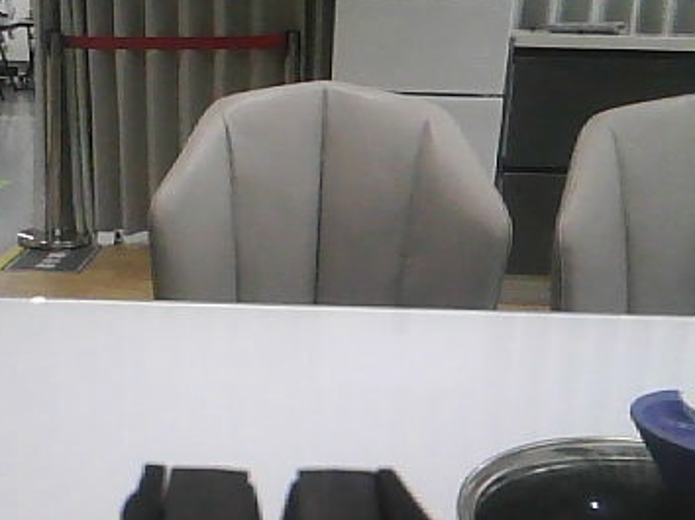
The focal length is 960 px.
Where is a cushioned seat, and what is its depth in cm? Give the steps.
Position in the image: (311, 193)
Endpoints: (158, 189), (500, 198)
Size in pixels = √((500 - 158)² + (198 - 189)²) = 342 px
Physical size ≈ 44.8 cm
Distance from the camera = focal length × physical size / size in pixels = 960 × 44.8 / 342 = 125.8 cm
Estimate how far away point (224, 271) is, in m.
1.316
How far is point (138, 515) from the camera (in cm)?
10.1
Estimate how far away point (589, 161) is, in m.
1.288
